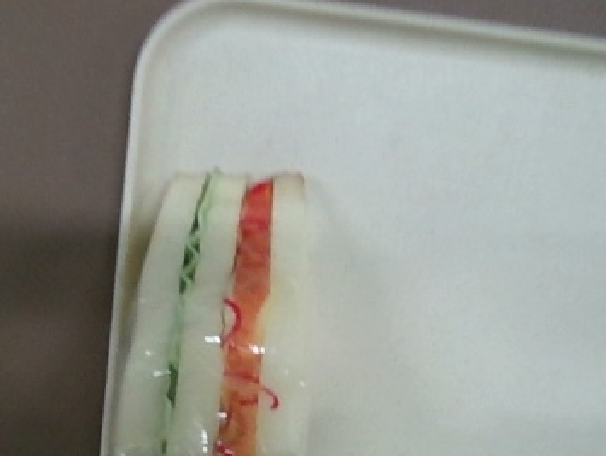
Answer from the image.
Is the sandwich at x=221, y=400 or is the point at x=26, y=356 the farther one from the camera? The point at x=26, y=356 is further.
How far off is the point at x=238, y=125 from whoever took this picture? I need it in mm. The point at x=238, y=125 sits about 243 millimetres away.
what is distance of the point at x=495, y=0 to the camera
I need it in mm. 248 millimetres.
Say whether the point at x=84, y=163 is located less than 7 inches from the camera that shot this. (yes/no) no
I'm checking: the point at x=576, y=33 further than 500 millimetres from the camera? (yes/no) no
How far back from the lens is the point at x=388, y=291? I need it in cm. I'd estimate 25.1 centimetres.
